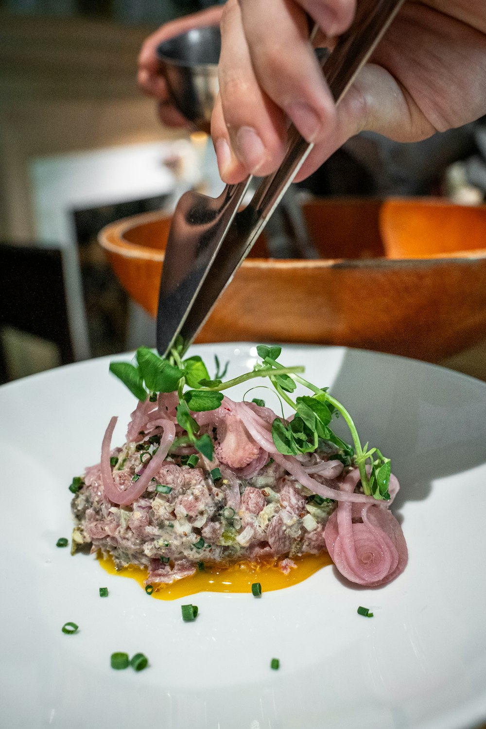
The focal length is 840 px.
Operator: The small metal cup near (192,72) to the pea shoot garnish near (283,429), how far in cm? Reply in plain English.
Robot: The real-world distance between the small metal cup near (192,72) and the pea shoot garnish near (283,429) is approximately 20.0 centimeters.
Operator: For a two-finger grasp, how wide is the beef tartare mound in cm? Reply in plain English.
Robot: The beef tartare mound is roughly 10.5 centimeters across.
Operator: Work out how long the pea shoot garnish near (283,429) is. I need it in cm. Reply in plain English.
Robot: The actual length of the pea shoot garnish near (283,429) is close to 10.2 centimeters.
